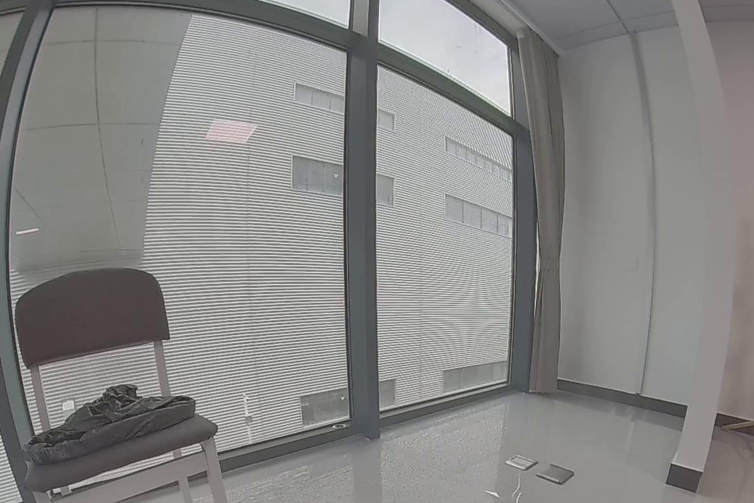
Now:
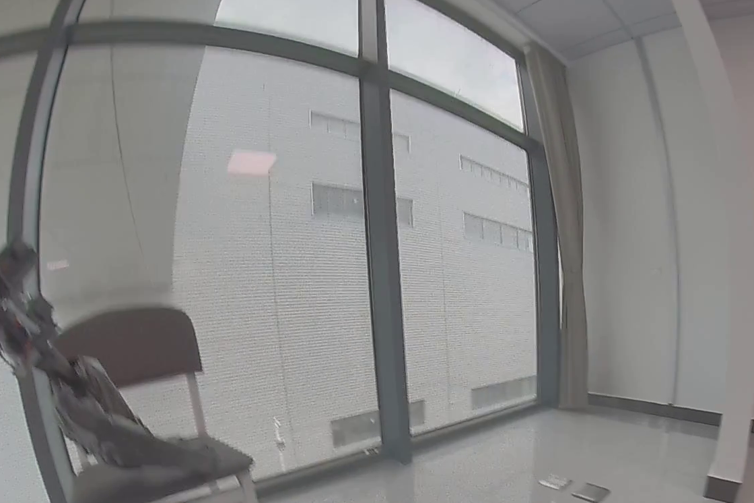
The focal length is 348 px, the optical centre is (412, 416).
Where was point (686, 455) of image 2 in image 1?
[650, 443]
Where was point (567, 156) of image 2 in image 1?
[552, 144]
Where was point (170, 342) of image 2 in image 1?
[137, 308]
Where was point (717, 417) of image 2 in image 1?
[682, 409]
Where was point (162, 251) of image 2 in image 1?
[135, 217]
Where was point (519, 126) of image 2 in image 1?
[507, 111]
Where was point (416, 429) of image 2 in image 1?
[385, 407]
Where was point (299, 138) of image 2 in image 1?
[281, 108]
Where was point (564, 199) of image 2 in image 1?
[546, 188]
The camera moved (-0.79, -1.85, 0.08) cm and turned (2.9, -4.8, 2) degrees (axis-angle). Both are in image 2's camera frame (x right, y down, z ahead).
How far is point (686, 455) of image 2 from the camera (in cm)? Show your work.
Same point in image 1: (650, 443)
Lens distortion: too large to triangulate
Estimated depth ≈ 153.7 cm
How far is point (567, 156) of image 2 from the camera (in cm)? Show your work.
Same point in image 1: (552, 144)
Lens distortion: too large to triangulate
Estimated depth ≈ 209.3 cm
